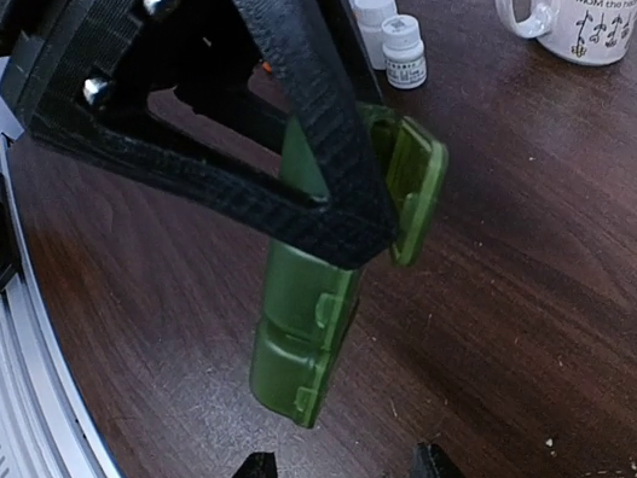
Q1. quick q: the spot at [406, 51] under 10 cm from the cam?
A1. No

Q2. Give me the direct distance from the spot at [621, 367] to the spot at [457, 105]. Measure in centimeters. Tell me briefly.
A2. ~19.8 cm

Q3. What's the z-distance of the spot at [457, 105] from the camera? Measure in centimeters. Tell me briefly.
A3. I'd estimate 26.6 cm.

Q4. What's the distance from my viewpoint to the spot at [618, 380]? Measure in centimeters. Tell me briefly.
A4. 15.7 cm.

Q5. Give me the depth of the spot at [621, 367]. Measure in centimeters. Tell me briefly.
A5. That's 16.0 cm.

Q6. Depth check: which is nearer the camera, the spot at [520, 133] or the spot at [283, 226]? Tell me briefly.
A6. The spot at [283, 226].

